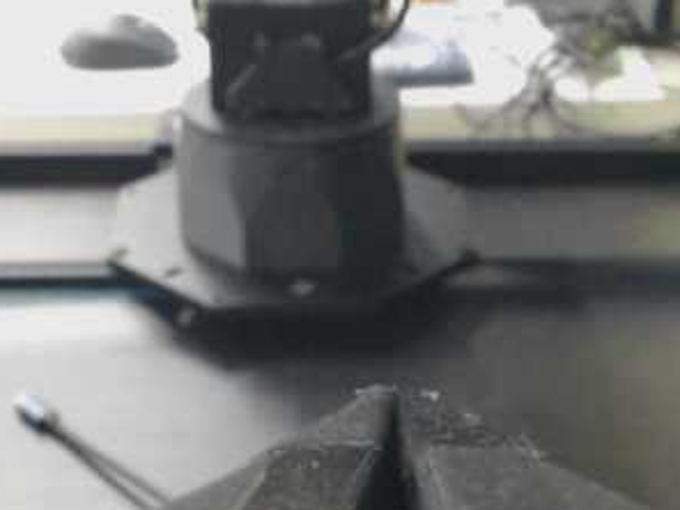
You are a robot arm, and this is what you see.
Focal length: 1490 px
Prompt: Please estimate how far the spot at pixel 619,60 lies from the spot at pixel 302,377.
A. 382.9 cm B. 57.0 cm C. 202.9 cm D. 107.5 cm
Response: B

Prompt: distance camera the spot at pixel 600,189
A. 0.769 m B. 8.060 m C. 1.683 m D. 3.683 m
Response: A

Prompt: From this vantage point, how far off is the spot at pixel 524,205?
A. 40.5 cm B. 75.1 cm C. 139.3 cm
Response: B

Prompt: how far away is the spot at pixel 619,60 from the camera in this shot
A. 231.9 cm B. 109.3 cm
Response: B

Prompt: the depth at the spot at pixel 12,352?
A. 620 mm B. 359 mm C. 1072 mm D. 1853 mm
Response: A

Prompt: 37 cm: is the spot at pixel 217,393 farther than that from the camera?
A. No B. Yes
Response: B

